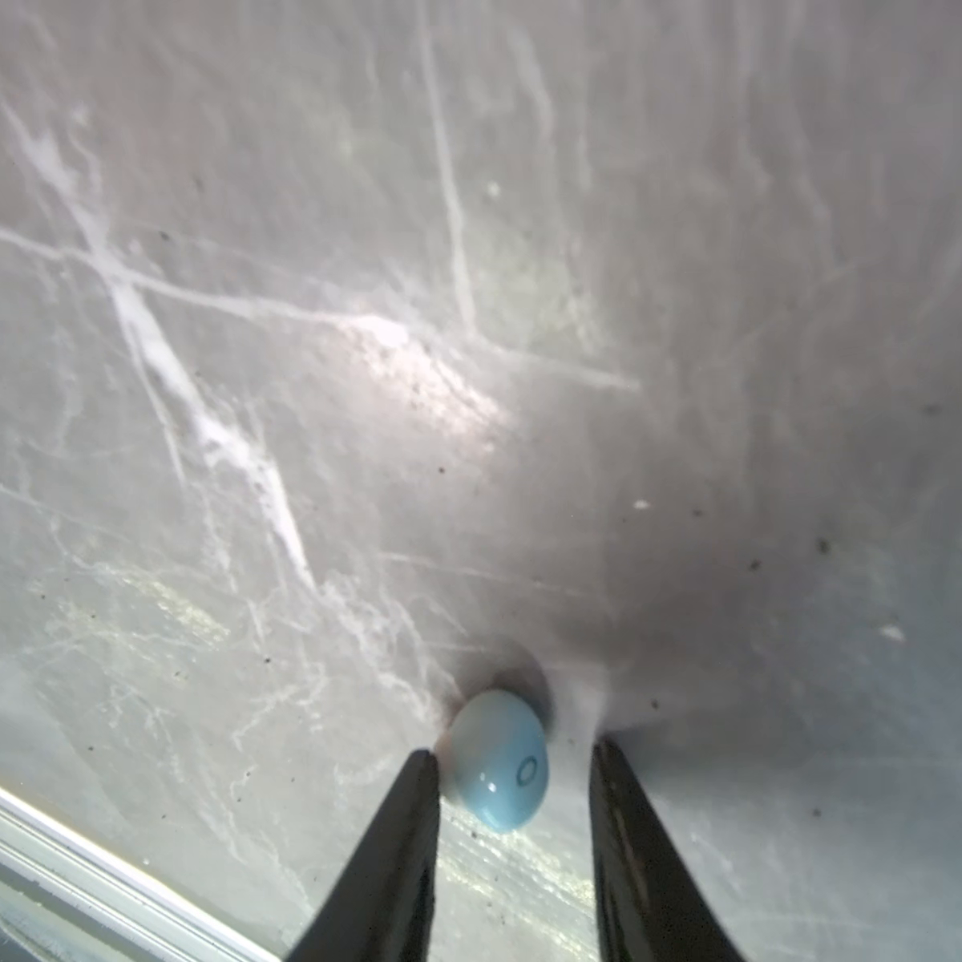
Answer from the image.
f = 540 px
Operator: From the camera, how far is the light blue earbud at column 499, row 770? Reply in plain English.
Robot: From the viewpoint of this photo, the light blue earbud at column 499, row 770 is 8.6cm away.
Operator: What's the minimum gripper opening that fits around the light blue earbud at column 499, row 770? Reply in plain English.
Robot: The estimated width of the light blue earbud at column 499, row 770 is 1.9cm.
